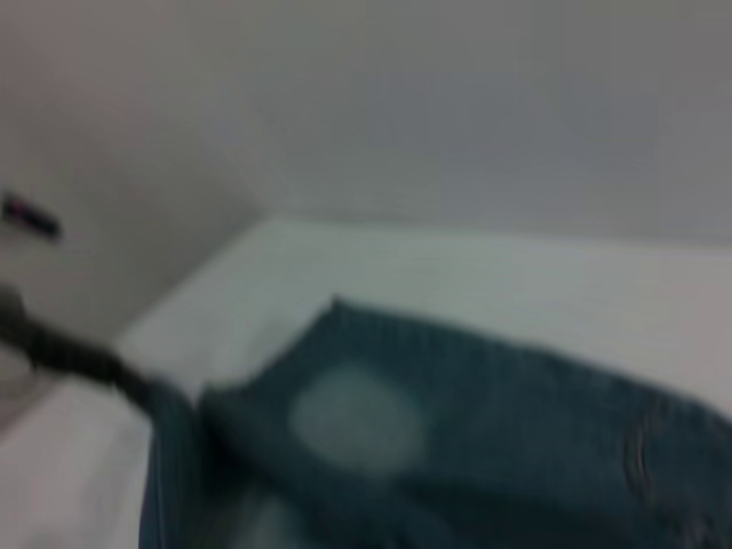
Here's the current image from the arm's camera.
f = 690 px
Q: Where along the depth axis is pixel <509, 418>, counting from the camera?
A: 47 cm.
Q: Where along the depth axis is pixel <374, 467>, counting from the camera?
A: 50 cm.
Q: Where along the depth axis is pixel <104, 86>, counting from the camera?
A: 108 cm.
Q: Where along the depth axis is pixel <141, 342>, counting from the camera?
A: 92 cm.
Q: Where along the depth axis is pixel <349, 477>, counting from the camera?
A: 49 cm.
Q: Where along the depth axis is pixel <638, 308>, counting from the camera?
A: 50 cm.
